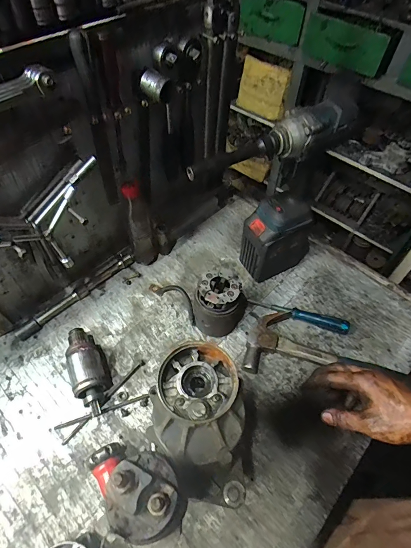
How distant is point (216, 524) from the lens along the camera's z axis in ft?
1.48

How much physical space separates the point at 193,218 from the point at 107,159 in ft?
0.88

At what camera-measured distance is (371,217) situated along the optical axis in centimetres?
146.1

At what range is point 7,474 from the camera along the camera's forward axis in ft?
1.57

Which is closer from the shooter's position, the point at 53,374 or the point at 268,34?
the point at 53,374

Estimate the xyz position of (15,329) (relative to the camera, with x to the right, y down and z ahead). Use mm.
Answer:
(-352, 102, 612)

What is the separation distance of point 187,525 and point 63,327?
380mm

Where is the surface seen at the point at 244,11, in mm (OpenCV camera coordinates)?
(149, -1018, 1280)

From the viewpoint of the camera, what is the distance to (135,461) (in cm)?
23.3

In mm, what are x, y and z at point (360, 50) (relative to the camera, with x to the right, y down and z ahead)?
(536, -774, 1143)

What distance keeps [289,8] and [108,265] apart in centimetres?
120.4

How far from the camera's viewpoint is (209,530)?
44.5 cm

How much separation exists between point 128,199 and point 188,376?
1.180 ft

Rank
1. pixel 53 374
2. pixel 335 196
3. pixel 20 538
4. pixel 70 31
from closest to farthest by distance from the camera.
pixel 70 31
pixel 20 538
pixel 53 374
pixel 335 196

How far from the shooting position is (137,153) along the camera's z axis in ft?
1.90

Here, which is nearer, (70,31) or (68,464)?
(70,31)

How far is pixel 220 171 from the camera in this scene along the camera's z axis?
0.79 metres

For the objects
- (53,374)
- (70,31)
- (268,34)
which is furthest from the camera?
(268,34)

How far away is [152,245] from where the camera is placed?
0.69 meters

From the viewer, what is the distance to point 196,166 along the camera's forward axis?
71.5 centimetres

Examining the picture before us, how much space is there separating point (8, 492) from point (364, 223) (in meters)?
1.53

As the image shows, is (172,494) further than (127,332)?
No

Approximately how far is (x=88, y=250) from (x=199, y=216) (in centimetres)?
26.4
